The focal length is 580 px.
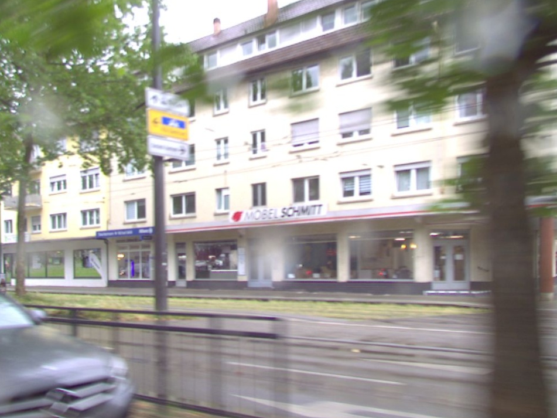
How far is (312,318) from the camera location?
17658 millimetres

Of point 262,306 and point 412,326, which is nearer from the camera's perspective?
point 412,326

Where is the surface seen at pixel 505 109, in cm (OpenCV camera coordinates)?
(130, -55, 356)

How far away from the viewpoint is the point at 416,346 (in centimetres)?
1077

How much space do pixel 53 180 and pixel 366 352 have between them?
38.0 metres

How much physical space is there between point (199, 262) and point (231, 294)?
5121 millimetres

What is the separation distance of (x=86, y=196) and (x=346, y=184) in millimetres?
20514

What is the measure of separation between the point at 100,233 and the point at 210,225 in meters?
11.3

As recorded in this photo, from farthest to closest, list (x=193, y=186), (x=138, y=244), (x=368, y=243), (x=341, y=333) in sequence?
(x=138, y=244), (x=193, y=186), (x=368, y=243), (x=341, y=333)

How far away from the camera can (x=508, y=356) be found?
30.9 feet

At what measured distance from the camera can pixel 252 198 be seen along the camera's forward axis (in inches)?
1247

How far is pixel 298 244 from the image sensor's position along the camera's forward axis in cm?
3190

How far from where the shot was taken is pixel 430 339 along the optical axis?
11.8m

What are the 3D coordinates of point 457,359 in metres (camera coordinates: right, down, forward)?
(2.89, 2.37, 9.59)

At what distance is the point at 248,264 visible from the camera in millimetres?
31611

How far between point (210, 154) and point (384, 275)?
11992 millimetres

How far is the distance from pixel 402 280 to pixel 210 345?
17.4m

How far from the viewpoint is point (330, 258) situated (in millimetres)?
31098

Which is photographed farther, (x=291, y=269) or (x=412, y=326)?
(x=291, y=269)

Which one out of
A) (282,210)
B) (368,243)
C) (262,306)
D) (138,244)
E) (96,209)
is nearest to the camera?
(262,306)

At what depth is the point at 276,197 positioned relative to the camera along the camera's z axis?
30.7 meters

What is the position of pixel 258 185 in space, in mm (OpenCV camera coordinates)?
(-1120, -1175, 31428)

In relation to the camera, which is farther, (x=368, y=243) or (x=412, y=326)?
(x=368, y=243)
